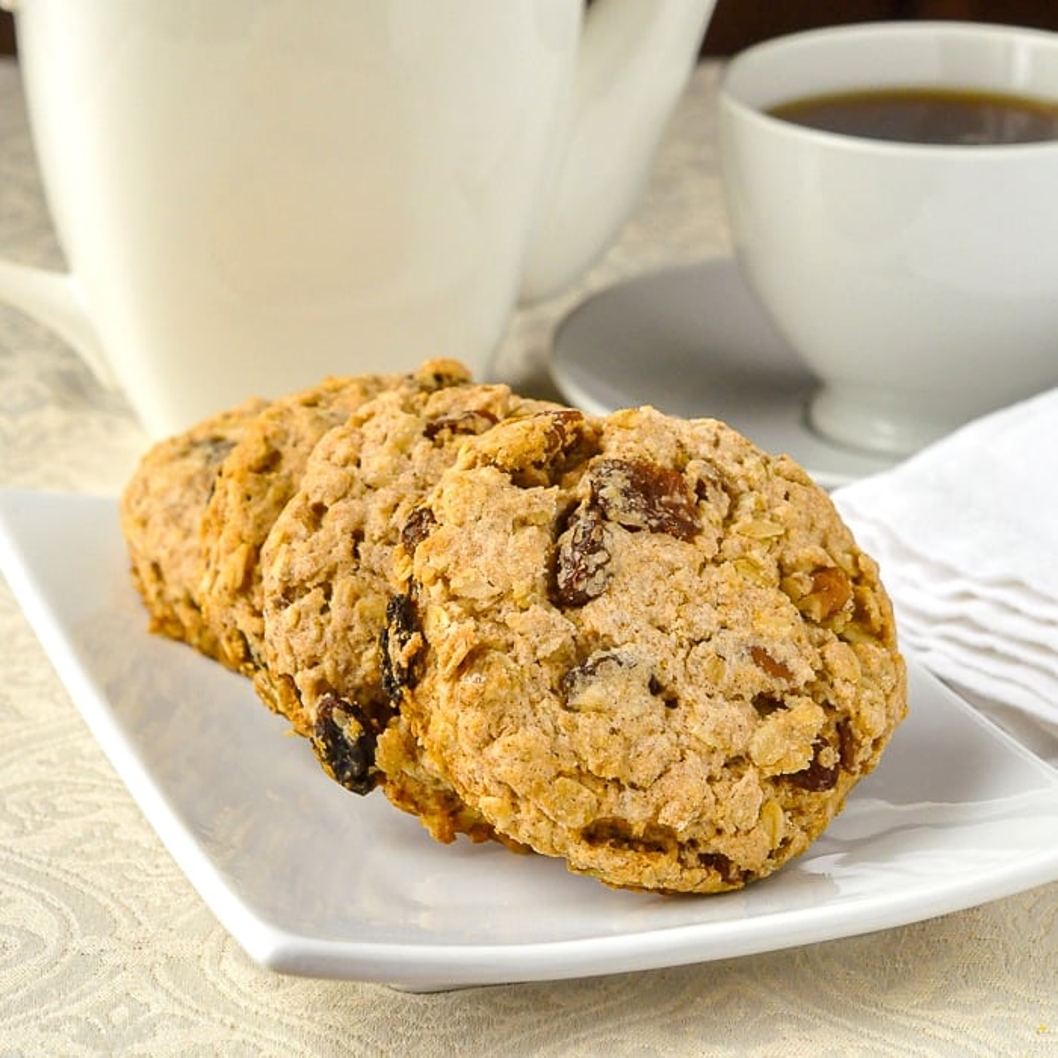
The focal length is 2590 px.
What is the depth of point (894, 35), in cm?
55.6
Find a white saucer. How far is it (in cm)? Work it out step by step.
Position in the image: (697, 361)
Edges: (576, 310), (890, 458)
Apparent size = √((890 - 576)² + (458 - 310)²) = 347 px
True size ≈ 7.6 cm
Depth = focal length × true size / apparent size = 2590 × 7.6 / 347 = 56.7 cm
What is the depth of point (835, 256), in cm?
51.5
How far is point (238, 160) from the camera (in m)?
0.48
